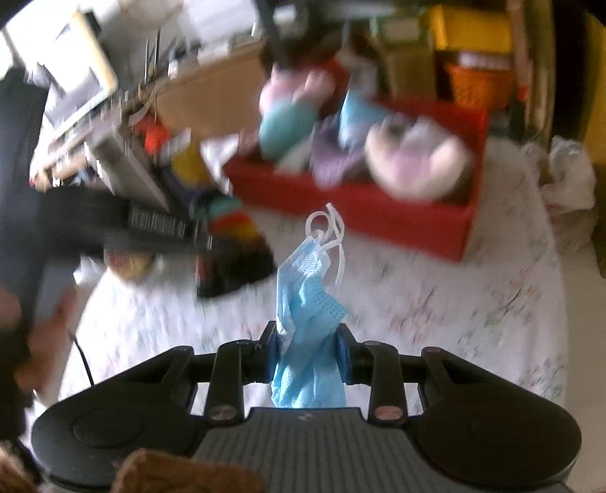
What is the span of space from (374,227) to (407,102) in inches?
7.41

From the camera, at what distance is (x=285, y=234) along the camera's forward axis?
319 millimetres

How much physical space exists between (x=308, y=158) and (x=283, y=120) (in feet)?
0.186

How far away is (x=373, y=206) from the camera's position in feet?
0.776

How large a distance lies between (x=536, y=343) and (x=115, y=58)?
1.581m

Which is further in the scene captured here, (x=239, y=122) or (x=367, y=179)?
(x=239, y=122)

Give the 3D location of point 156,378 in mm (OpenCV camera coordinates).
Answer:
(-44, 34, 71)

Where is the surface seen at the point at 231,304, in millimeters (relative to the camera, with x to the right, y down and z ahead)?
(-76, 42, 285)

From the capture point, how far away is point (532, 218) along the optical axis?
233 mm

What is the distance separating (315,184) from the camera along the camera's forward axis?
25.5 centimetres

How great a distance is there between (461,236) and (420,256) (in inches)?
2.18

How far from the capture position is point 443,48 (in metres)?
0.452

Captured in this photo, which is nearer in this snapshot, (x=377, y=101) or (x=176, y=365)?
(x=176, y=365)

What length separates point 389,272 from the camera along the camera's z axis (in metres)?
0.256

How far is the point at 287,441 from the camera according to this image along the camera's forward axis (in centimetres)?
4.8

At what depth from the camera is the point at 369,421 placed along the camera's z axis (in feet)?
0.182

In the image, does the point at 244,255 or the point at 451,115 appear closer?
the point at 244,255
